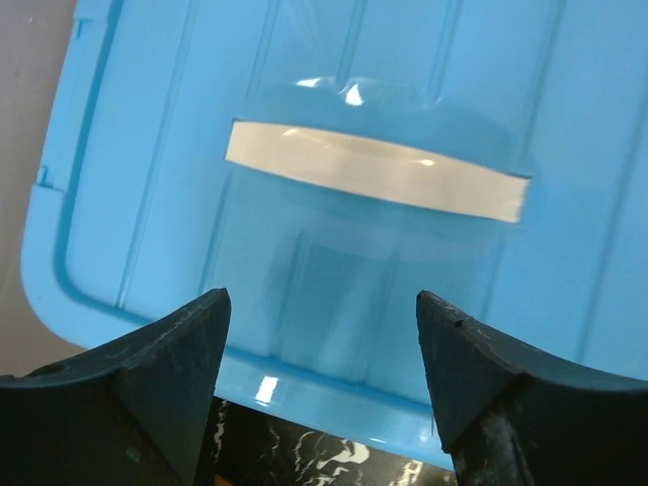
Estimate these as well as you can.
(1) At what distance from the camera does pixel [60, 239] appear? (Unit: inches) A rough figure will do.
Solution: 8 inches
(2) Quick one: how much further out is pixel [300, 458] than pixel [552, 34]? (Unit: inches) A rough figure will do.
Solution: 8 inches
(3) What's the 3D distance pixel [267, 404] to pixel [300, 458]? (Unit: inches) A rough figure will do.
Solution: 9 inches
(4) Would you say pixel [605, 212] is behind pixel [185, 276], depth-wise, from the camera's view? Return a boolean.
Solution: false
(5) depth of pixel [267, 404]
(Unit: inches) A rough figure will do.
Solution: 7 inches
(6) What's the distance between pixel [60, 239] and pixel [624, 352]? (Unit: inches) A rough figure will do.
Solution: 10 inches
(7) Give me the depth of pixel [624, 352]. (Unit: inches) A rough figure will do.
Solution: 6 inches
